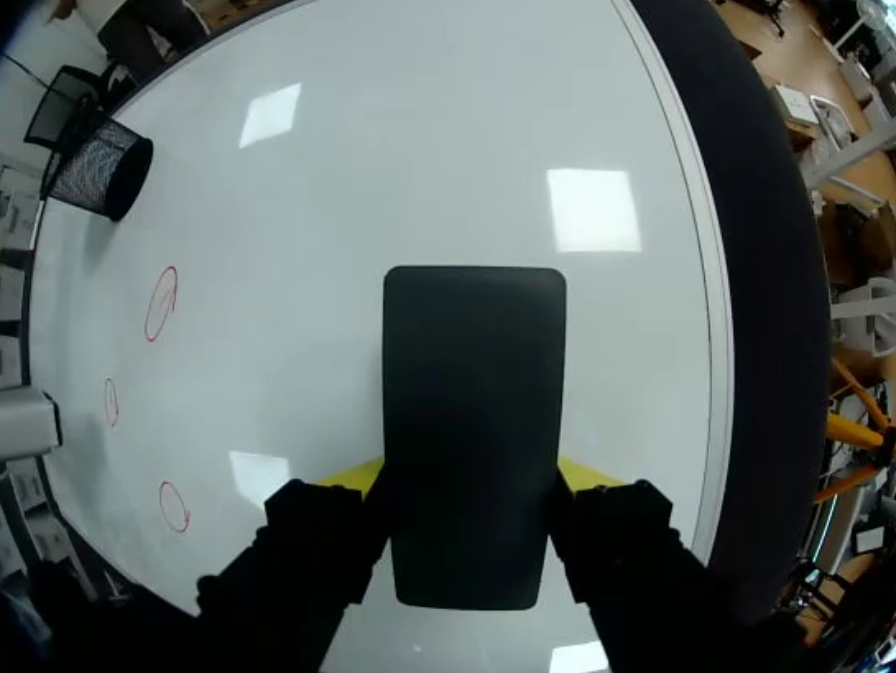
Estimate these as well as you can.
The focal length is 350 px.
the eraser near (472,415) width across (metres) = 0.05
